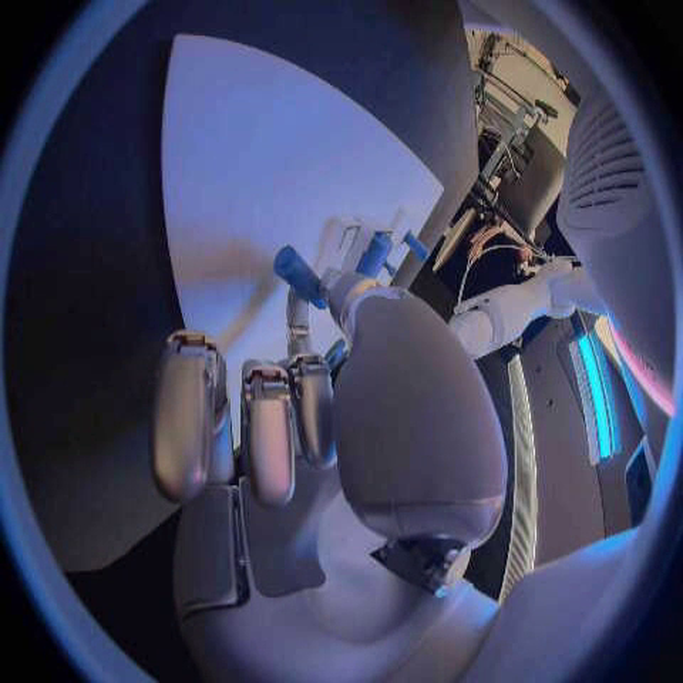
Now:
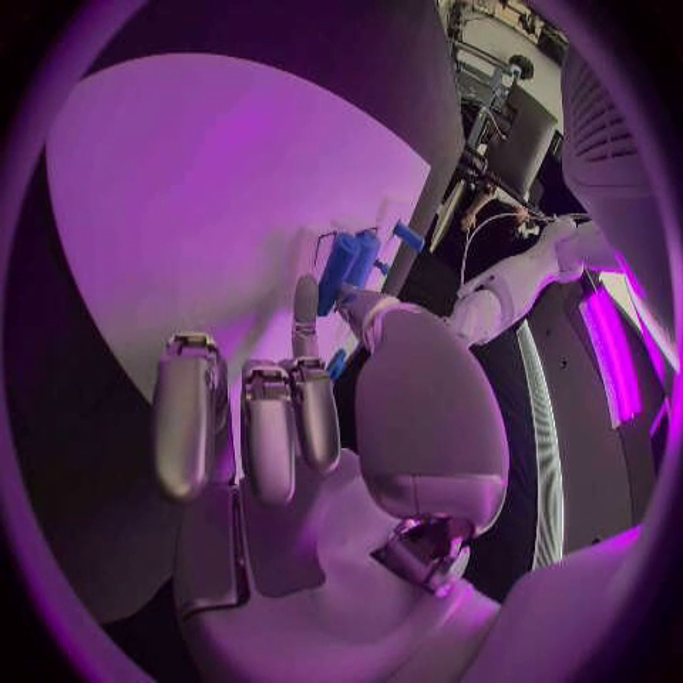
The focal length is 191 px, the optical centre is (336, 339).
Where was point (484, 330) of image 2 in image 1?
[475, 347]
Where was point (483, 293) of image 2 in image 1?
[477, 314]
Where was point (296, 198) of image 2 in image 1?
[334, 191]
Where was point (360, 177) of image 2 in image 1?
[384, 186]
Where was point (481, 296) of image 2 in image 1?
[475, 316]
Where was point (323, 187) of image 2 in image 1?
[355, 187]
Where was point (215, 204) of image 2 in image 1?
[278, 177]
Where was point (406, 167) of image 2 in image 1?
[421, 185]
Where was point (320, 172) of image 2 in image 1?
[355, 176]
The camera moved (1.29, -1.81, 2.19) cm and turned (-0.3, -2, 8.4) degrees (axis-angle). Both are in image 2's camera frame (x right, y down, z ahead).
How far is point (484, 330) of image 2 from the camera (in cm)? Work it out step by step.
Same point in image 1: (475, 347)
Lens distortion: too large to triangulate
Depth by eye ≈ 31.5 cm
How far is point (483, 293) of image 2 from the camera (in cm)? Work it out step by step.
Same point in image 1: (477, 314)
Lens distortion: too large to triangulate
Depth by eye ≈ 31.8 cm
